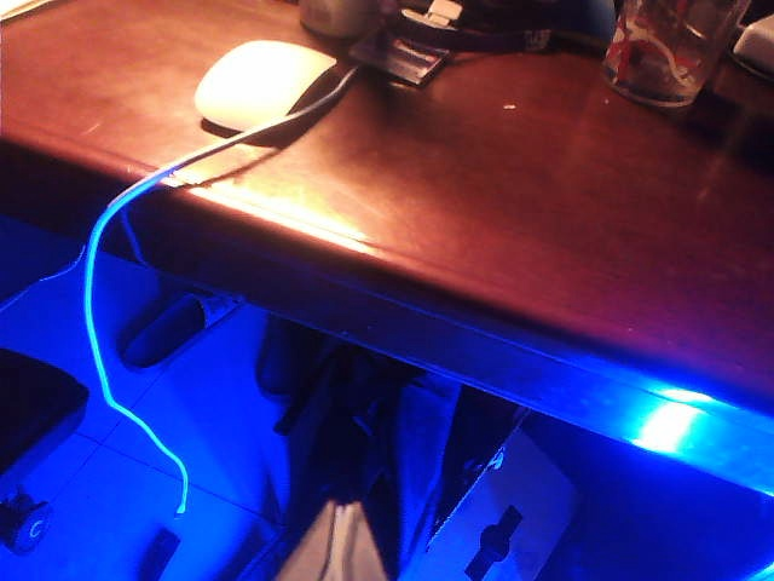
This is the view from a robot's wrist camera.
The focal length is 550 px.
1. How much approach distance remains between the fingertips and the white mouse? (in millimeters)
287 millimeters
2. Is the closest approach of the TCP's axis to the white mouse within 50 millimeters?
no
